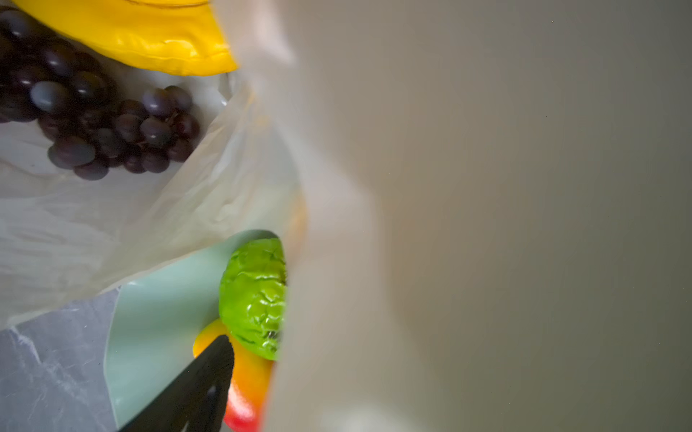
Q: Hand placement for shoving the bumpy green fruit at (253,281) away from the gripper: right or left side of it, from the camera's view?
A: right
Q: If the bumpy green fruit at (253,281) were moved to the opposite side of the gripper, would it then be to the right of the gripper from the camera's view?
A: yes
